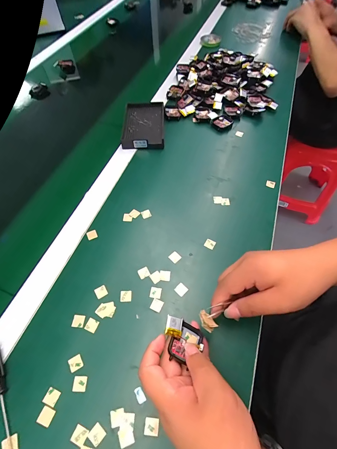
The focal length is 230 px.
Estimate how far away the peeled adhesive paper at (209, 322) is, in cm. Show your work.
Endpoints: (199, 313), (213, 329)
True span ≈ 2.6 cm
Span in pixels = √((213 − 199)² + (329 − 313)²) = 21 px
Distance from the camera = focal length × true span / span in pixels = 230 × 2.6 / 21 = 28.5 cm
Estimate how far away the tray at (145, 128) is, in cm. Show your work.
Endpoints: (142, 103), (142, 149)
True span ≈ 10.4 cm
Span in pixels = 149 − 103 = 46 px
Distance from the camera = focal length × true span / span in pixels = 230 × 10.4 / 46 = 52.0 cm
